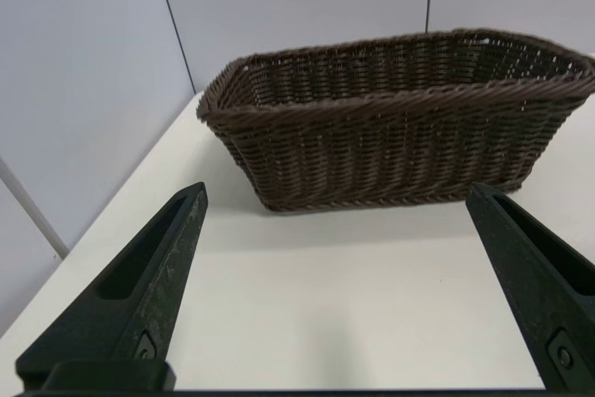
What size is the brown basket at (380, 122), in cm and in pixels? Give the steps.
Physical span ~ 25.3 cm
Edges: (220, 138), (583, 102)
Apparent span = sqrt((583 - 220)**2 + (138 - 102)**2) = 365 px
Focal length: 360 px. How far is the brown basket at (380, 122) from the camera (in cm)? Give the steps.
Distance from the camera = focal length * physical span / apparent span = 360 * 25.3 / 365 = 25.0 cm
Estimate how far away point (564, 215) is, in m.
0.28
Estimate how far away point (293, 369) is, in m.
0.21
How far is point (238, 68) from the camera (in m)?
0.37
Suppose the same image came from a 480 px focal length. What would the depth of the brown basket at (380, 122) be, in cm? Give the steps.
Distance from the camera = focal length * physical span / apparent span = 480 * 25.3 / 365 = 33.3 cm
